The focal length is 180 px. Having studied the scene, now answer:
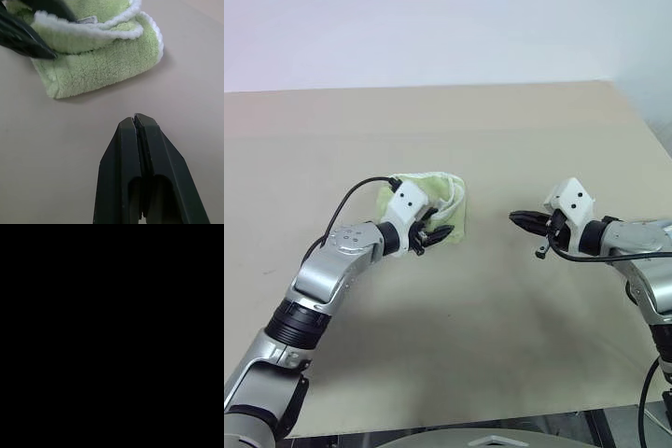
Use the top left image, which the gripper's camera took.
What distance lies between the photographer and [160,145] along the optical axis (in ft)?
0.216

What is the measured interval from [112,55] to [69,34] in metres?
0.039

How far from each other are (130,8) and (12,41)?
102 millimetres

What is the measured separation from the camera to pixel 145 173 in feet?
0.200

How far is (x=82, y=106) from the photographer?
0.512ft

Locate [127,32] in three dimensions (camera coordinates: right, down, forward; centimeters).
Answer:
(1.3, -6.7, 15.4)

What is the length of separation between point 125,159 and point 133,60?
0.127 metres

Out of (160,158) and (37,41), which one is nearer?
(160,158)

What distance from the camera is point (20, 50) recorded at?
140 millimetres

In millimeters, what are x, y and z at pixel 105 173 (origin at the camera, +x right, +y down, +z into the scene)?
(-2, 20, 61)

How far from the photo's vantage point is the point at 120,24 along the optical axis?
158mm

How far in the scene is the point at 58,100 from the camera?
0.519 feet

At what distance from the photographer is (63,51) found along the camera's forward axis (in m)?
0.154

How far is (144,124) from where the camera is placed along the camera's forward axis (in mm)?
76

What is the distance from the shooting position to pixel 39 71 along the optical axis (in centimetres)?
15.6

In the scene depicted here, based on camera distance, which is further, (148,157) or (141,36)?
(141,36)

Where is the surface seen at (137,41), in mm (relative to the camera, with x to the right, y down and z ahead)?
(24, -64, 167)

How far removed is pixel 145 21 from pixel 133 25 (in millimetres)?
22

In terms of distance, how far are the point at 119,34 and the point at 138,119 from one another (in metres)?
0.094
